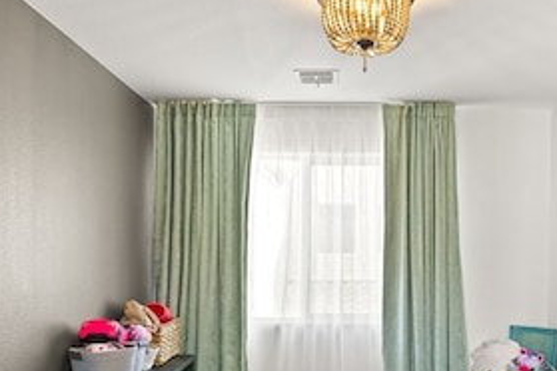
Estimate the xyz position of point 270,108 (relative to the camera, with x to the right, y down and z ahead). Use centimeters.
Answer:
(-4, -53, 411)

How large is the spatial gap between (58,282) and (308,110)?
6.97 feet

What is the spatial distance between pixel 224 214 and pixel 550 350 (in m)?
2.47

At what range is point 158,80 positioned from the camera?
3651 mm

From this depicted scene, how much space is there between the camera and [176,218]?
3.93m

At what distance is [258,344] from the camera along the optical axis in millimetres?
3924

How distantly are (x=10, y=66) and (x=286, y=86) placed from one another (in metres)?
1.65

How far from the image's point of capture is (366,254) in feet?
12.7

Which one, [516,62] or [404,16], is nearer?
[404,16]

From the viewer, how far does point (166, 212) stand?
13.0 ft

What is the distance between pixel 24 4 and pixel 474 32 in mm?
2026

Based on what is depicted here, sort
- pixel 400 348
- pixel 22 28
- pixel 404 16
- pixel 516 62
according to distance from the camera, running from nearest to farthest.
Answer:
pixel 404 16 → pixel 22 28 → pixel 516 62 → pixel 400 348

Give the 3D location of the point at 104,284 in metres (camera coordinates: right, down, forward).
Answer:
(-1.02, 0.60, 3.30)

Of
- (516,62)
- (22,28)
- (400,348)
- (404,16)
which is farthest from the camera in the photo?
(400,348)

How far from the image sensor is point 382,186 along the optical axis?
12.9 feet

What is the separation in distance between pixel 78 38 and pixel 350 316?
240cm

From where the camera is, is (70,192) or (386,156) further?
(386,156)

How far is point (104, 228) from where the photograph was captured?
335 centimetres

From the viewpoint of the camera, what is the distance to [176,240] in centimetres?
391

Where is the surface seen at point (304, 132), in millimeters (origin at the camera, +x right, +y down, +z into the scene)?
(206, -356, 4059)

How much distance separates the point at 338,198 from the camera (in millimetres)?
3950

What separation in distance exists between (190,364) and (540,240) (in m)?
2.67
